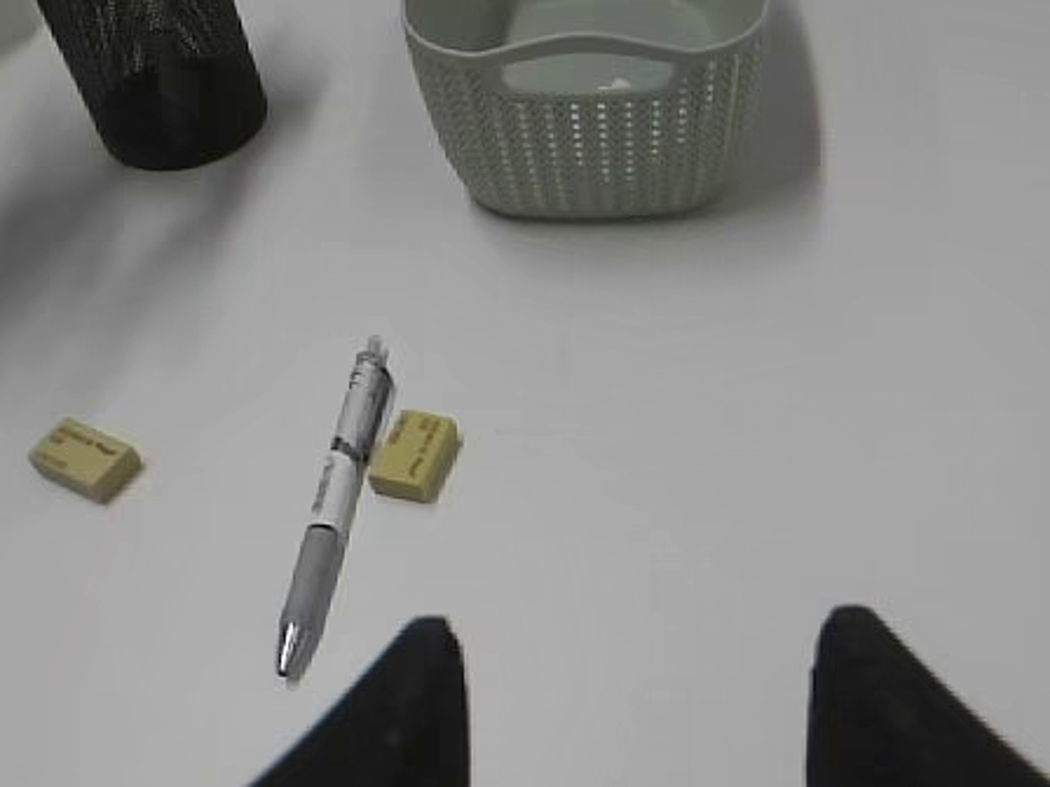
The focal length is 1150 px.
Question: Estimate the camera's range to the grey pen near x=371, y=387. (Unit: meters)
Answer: 0.430

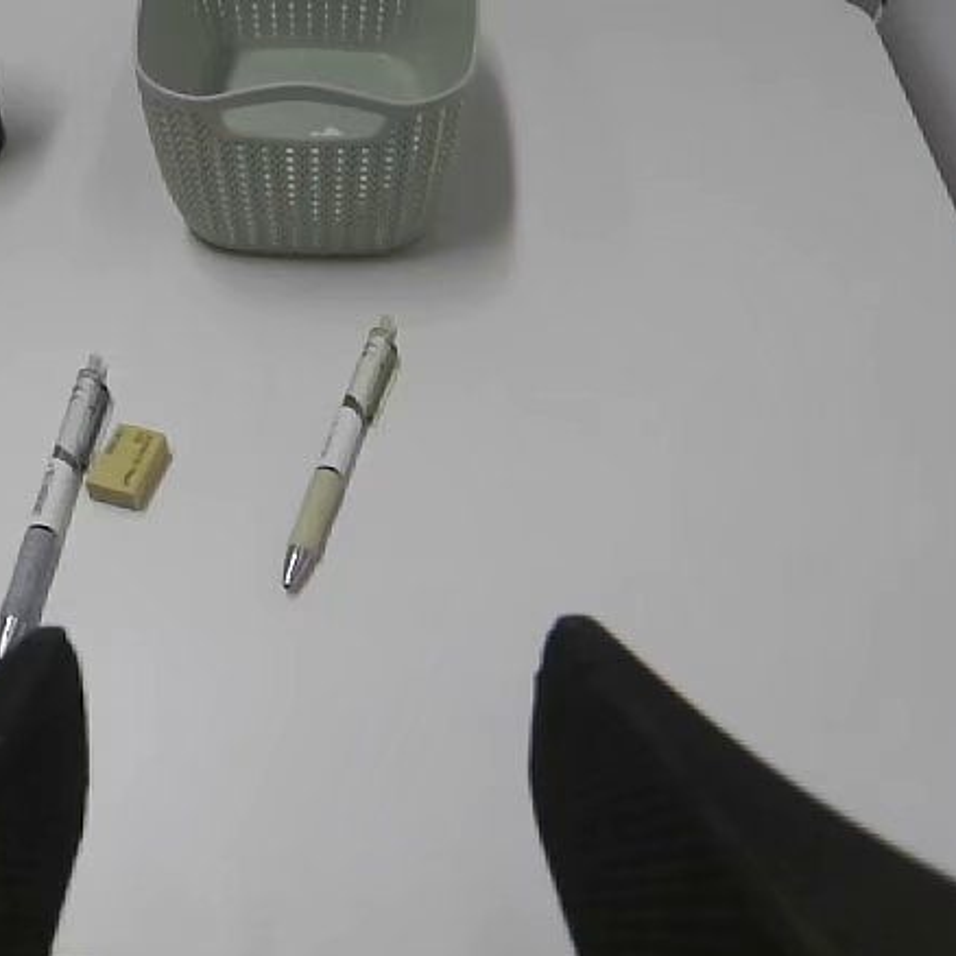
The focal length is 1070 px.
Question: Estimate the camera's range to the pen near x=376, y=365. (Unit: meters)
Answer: 0.448

